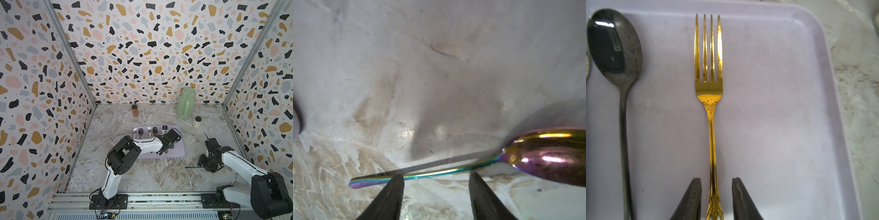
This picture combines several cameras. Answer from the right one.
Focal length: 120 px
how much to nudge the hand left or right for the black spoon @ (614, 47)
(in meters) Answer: 0.08 m to the left
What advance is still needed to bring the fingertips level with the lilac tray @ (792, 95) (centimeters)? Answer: 6 cm
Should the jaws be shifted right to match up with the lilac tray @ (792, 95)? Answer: Yes
